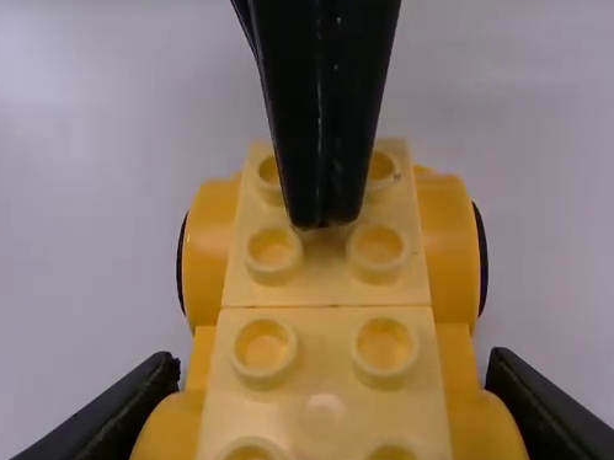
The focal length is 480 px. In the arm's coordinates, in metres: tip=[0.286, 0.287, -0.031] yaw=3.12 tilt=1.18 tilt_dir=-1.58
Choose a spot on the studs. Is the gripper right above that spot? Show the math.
Studs: at (378, 252)
Spot straight below the gripper: (333, 379)
Gap right in the picture ≈ 0.008 m
Gap up in the picture ≈ 0.008 m
Picture right, in the arm's axes = (cos(yaw), sin(yaw)) = (cos(3.12), sin(3.12)) = (-1.000, 0.022)
Picture up, in the arm's axes = (-sin(yaw), cos(yaw)) = (-0.022, -1.000)
Move = gap right × picture right + gap up × picture up = 0.008 × (-1.000, 0.022) + 0.008 × (-0.022, -1.000) = (-0.008, -0.008) m
New position = tip + move = (0.286, 0.287) + (-0.008, -0.008) = (0.278, 0.279) m
Distance to move = √((-0.008)² + (-0.008)²) = 0.011 m
Lined up (within 0.02 m)? 0.011 < 0.02, so yes
